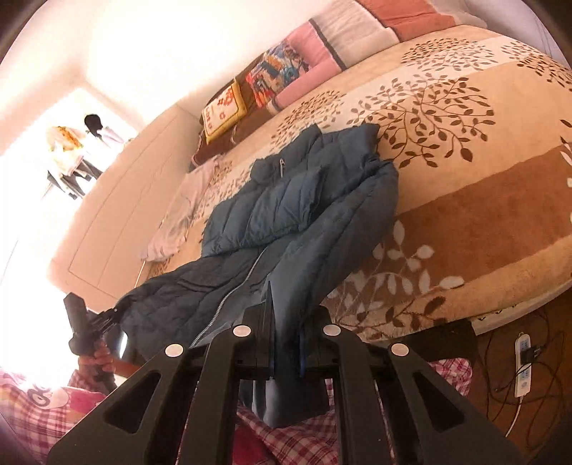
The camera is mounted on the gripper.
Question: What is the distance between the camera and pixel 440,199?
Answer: Approx. 26.4cm.

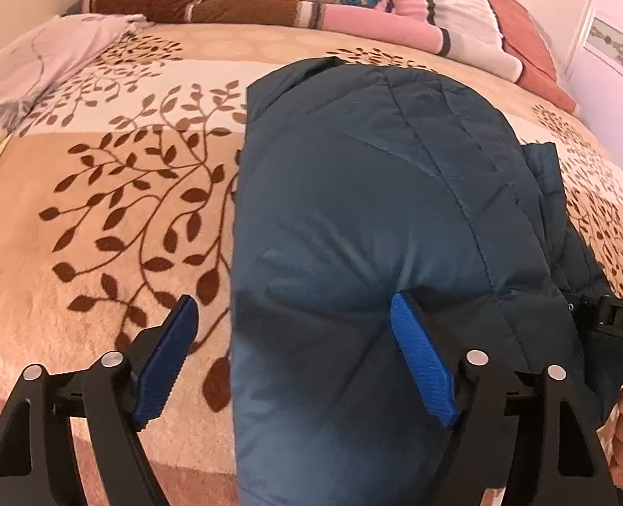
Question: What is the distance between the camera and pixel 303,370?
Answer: Approx. 11.4cm.

